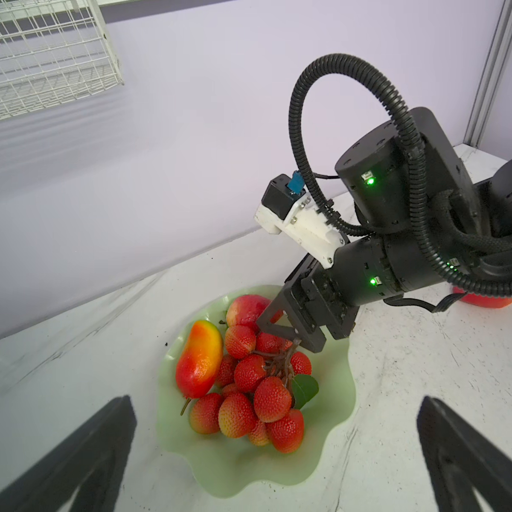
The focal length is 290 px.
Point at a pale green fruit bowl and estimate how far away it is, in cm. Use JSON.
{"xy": [230, 463], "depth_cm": 28.4}
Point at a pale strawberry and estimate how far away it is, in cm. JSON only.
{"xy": [238, 420], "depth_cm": 29.1}
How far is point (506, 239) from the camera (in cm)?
17.1
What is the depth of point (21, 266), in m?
0.48
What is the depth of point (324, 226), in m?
0.27
